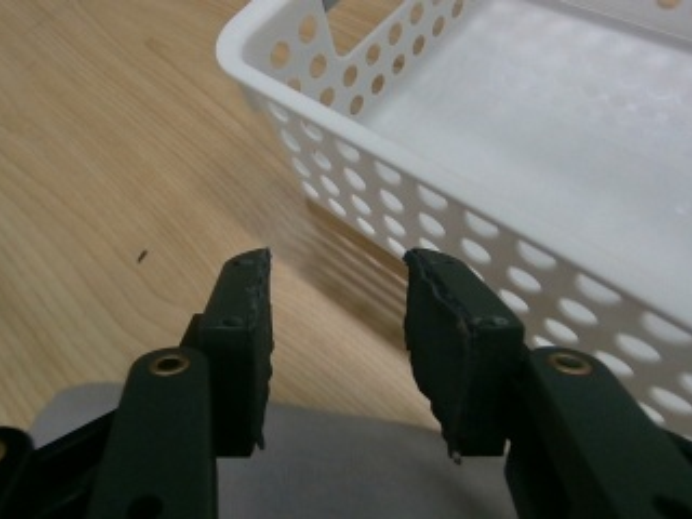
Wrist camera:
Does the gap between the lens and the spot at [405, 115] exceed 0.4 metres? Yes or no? no
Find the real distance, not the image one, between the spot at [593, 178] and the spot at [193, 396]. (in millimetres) 178 millimetres
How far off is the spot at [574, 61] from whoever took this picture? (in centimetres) 21.6 centimetres
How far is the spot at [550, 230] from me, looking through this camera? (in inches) 4.0 inches
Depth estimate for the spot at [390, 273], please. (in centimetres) 18.1 centimetres
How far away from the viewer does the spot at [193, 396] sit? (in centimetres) 6.0 centimetres
